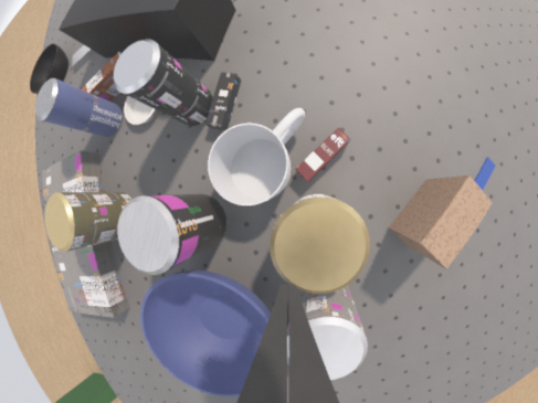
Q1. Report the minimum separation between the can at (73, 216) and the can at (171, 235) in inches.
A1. 2.7 in.

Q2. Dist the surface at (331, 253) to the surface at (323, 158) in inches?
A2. 4.6 in.

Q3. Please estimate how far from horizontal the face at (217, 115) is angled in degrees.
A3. 1°.

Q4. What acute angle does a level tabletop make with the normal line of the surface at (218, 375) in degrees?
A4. 28°.

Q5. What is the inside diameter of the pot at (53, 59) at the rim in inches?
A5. 4.2 in.

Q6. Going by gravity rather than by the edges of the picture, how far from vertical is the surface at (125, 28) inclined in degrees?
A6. 0°.

